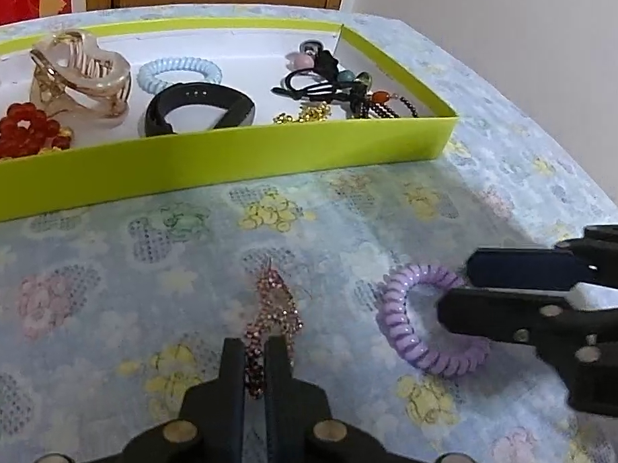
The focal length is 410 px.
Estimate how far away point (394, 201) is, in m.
0.21
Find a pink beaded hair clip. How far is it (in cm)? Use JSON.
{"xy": [278, 316], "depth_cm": 15.1}
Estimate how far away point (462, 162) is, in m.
0.25
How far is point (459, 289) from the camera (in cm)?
14.5
